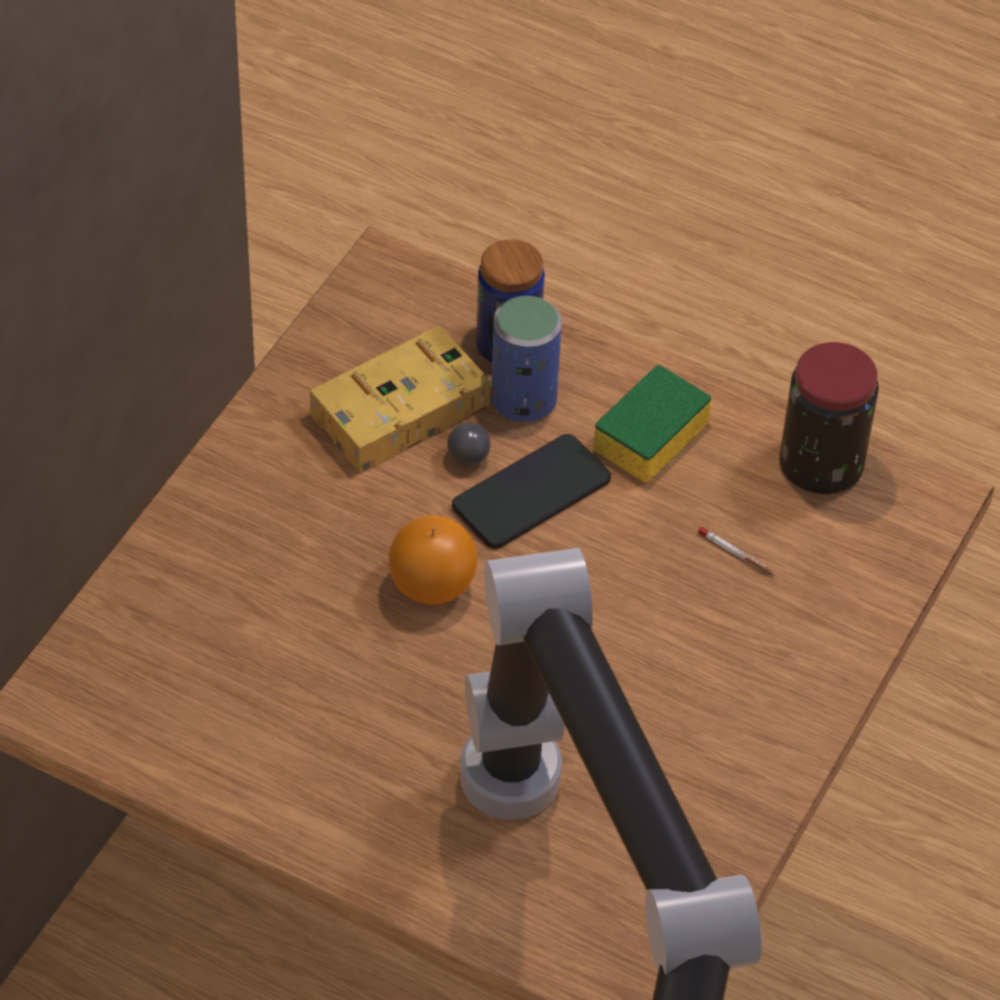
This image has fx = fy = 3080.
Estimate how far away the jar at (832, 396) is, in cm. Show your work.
Real size: about 15.4 cm
Edges: (818, 493), (841, 343)
Size in pixels = sqrt((841 - 818)^2 + (493 - 343)^2) = 152 px
Depth = focal length * real size / size in pixels = 3080 * 15.4 / 152 = 312.1 cm
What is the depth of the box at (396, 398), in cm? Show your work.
Real size: about 16.2 cm
Edges: (328, 434), (471, 360)
Size in pixels = sqrt((471 - 328)^2 + (434 - 360)^2) = 161 px
Depth = focal length * real size / size in pixels = 3080 * 16.2 / 161 = 309.9 cm
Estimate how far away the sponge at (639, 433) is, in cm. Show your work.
Real size: about 11.2 cm
Edges: (612, 461), (691, 384)
Size in pixels = sqrt((691 - 612)^2 + (461 - 384)^2) = 110 px
Depth = focal length * real size / size in pixels = 3080 * 11.2 / 110 = 313.6 cm
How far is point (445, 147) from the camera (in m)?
4.44
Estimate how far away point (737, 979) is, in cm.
360.1
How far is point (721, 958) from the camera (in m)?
2.35
